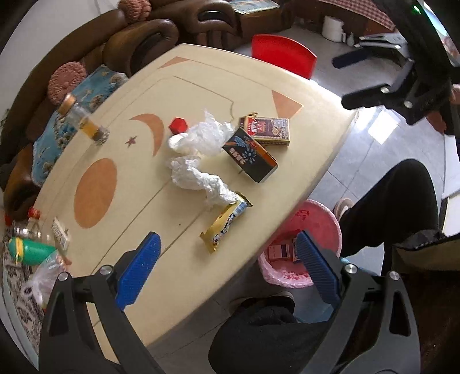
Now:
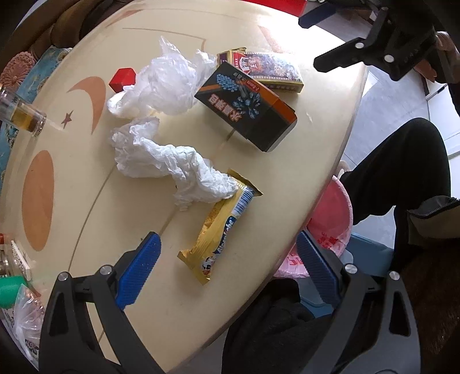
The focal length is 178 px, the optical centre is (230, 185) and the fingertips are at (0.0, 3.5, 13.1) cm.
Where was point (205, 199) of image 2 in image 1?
[220, 203]
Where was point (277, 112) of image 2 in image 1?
[265, 160]
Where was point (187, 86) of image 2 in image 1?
[218, 142]
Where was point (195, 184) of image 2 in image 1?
[217, 195]
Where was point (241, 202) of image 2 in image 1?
[239, 207]
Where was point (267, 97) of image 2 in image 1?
[260, 152]
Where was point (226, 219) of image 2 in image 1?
[229, 214]
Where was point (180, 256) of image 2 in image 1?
[201, 235]
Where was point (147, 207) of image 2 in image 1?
[187, 206]
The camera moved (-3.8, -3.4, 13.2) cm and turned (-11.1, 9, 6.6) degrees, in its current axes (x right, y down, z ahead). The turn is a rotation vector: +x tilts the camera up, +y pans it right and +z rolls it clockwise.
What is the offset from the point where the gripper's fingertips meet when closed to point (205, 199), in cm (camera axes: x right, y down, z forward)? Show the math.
In image 1: (220, 203)
Lens distortion: small
Corrected for the turn = (220, 203) rotated by (11.1, -9, -6.6) degrees = (192, 171)
Disparity in y = 171 - 199 = -28 px
Pixels from centre = 171 - 185 = -14 px
Depth = (focal length * move down - pixels from centre * move ahead) / disparity = (178 * (-3.4) - (-14) * 13.2) / (-28) = (-605.2 - (-184.8)) / (-28) = -420.4 / (-28) = 15.0 cm
Right of the camera = (x - centre x) * depth / focal length = (205 - 230) * 15.0 / 178 = -2.1 cm
Down from the camera = (y - centre y) * depth / focal length = (199 - 185) * 15.0 / 178 = 1.2 cm
Offset = (right, down, depth) - fingertips = (-2.1, 1.2, 15.0) - (0.0, 3.5, 13.1) = (-2.1, -2.3, 1.9) cm
If I closed now, would that point be between the fingertips? no
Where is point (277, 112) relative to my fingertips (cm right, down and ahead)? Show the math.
In image 1: (265, 160)
Lens distortion: small
Corrected for the turn = (265, 160) rotated by (11.1, -9, -6.6) degrees = (232, 122)
Disparity in x = 232 - 277 = -45 px
Pixels from centre = 232 - 230 = 2 px
Depth = (focal length * move right - pixels from centre * move ahead) / disparity = (178 * (-3.8) - 2 * 13.2) / (-45) = (-676.4 - 26.4) / (-45) = -702.8 / (-45) = 15.6 cm
Right of the camera: about 4.6 cm
Down from the camera: about -7.0 cm
Offset = (right, down, depth) - fingertips = (4.6, -7.0, 15.6) - (0.0, 3.5, 13.1) = (4.6, -10.5, 2.5) cm
If I closed now, would that point be between the fingertips? no
